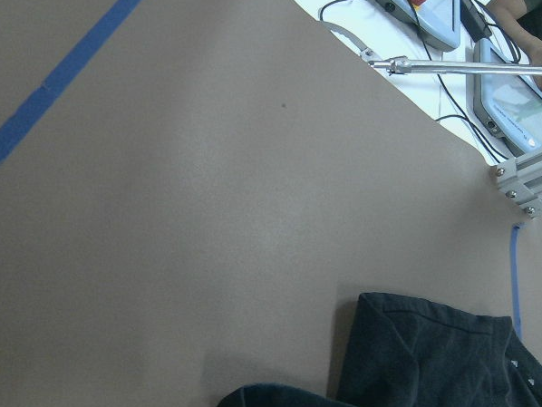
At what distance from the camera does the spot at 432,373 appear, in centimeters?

That's 28.9 cm.

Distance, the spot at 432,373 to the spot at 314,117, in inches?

Approximately 8.0 in.

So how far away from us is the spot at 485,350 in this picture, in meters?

0.325 m or so.

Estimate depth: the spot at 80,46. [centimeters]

I'd say 23.4 cm.

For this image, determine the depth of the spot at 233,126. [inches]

10.8 in, roughly.

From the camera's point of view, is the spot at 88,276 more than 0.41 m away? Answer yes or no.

no

